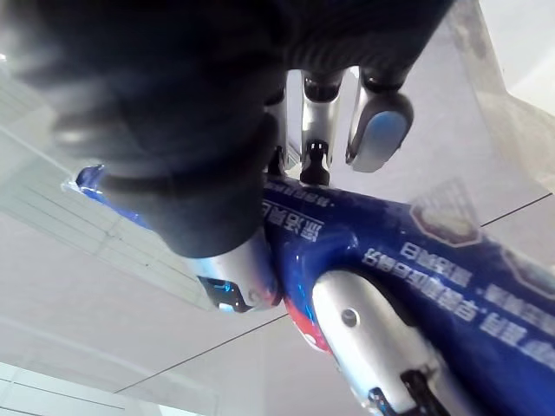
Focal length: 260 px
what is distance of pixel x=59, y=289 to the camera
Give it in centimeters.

Estimated at 68.2 cm.

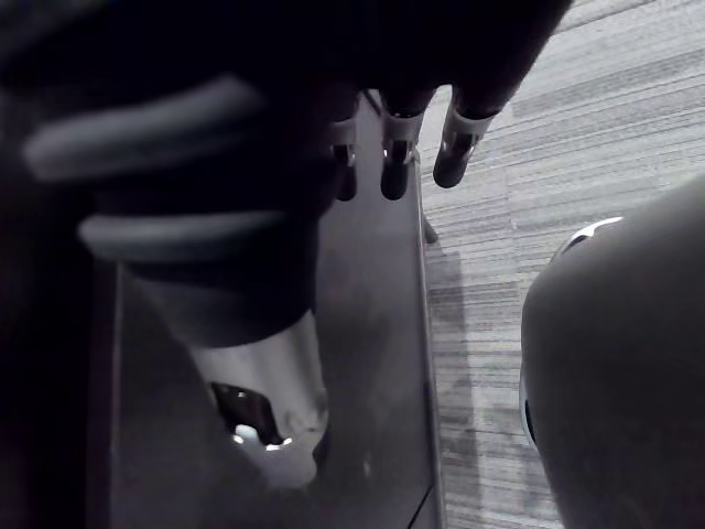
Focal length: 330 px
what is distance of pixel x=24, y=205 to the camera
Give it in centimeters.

Estimated at 7.6 cm.

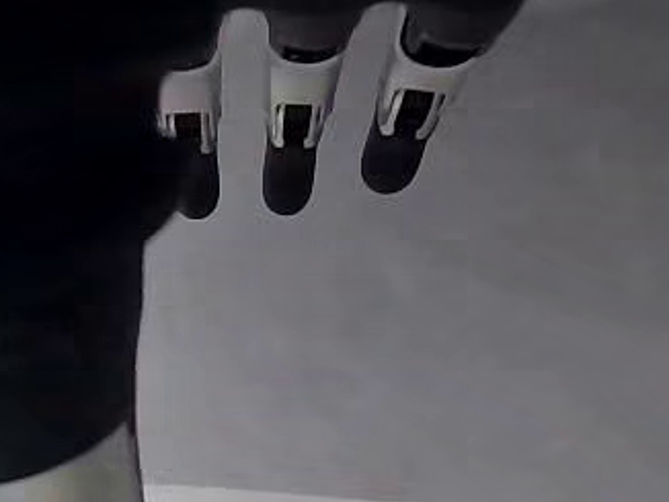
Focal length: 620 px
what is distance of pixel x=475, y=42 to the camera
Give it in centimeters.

Estimated at 10.2 cm.

